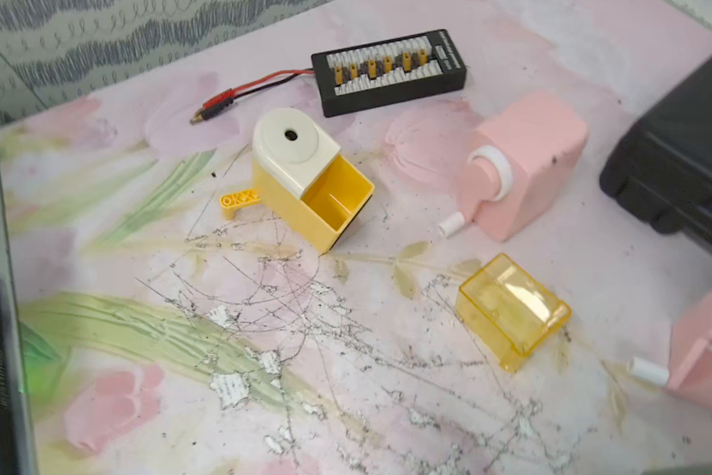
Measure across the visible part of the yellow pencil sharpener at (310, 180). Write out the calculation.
True span: about 9.0 cm
Edge pixels: (252, 131), (354, 217)
Span in pixels = sqrt((354 - 252)^2 + (217 - 131)^2) = 133 px
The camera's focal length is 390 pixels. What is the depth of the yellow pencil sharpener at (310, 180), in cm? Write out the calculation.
Depth = focal length * true span / span in pixels = 390 * 9.0 / 133 = 26.4 cm
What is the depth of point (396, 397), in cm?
25.8
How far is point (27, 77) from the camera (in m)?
0.40
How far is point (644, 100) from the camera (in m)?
0.37
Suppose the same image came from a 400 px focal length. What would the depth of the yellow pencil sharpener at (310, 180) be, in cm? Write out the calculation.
Depth = focal length * true span / span in pixels = 400 * 9.0 / 133 = 27.1 cm
